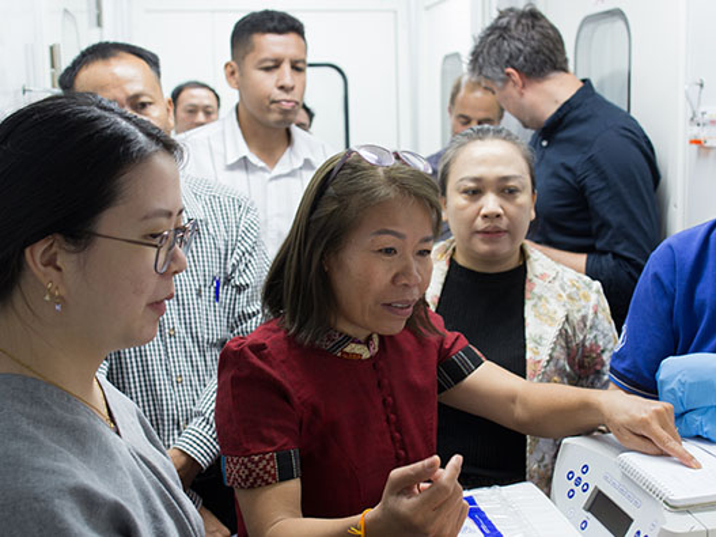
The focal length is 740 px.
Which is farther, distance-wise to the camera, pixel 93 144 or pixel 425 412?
pixel 425 412

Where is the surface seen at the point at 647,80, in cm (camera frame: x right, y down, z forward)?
(105, -68, 265)

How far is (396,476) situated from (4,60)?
4.64 ft

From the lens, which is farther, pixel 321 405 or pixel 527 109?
pixel 527 109

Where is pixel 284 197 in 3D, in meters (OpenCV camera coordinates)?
(-0.26, -0.26, 2.69)

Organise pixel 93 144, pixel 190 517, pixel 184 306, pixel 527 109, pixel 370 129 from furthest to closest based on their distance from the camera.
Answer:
pixel 370 129 → pixel 527 109 → pixel 184 306 → pixel 190 517 → pixel 93 144

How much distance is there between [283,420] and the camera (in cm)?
116

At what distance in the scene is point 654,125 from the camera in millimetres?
2630

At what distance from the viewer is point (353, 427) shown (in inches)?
48.6

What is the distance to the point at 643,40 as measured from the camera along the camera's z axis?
2653 mm

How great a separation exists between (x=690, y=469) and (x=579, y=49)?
8.00ft

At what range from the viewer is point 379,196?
1.25m

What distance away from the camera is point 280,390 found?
1185mm

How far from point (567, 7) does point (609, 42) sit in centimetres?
36

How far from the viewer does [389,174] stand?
4.18 feet

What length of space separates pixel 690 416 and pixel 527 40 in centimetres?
181

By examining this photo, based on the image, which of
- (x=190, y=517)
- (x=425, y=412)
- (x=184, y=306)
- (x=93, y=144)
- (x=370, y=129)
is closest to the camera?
(x=93, y=144)

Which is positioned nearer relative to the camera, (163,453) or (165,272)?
(165,272)

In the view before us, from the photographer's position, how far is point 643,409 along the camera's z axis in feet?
4.09

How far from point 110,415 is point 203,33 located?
4.15 metres

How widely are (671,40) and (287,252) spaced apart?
1786mm

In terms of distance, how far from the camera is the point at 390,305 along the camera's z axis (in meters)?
1.26

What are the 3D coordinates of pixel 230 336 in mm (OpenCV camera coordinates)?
(-316, 169, 1847)
